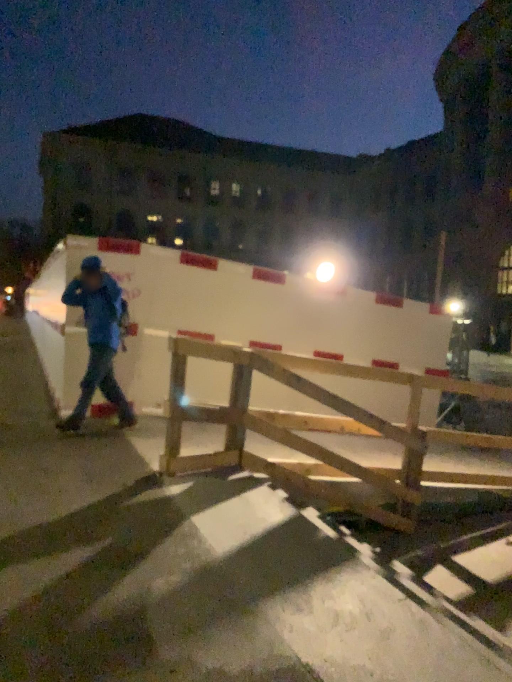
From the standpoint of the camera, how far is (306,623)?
2.42m

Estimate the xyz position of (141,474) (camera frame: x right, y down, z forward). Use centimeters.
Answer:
(-88, 108, 442)

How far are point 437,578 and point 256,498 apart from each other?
1.65m

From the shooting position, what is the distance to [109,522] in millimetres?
3482

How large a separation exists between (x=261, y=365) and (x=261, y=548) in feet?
5.91

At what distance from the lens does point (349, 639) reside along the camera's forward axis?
231 centimetres

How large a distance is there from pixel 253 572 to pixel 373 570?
2.13 feet

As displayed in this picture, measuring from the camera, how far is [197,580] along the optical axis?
2.78 metres

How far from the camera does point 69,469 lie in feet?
14.9

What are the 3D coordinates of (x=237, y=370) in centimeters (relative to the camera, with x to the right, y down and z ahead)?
(-14, 30, 470)

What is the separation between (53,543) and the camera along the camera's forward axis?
3.18m

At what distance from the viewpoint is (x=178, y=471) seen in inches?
177

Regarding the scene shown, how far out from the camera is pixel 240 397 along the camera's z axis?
15.6 ft

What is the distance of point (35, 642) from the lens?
2.27 m

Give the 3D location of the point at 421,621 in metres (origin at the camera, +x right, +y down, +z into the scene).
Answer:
(0.72, 1.24, 2.47)
